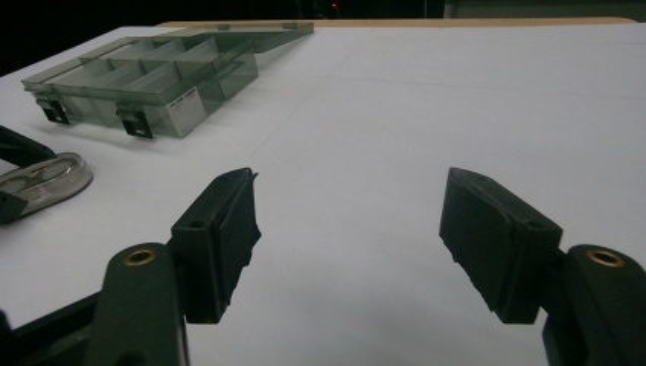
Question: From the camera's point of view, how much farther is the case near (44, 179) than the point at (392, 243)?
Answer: Around 6.1 centimeters, I think.

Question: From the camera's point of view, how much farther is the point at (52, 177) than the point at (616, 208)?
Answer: Around 6.2 centimeters, I think.

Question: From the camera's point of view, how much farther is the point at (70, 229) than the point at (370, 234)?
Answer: Around 3.4 centimeters, I think.

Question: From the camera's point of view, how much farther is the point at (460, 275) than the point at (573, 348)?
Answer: Around 9.1 centimeters, I think.

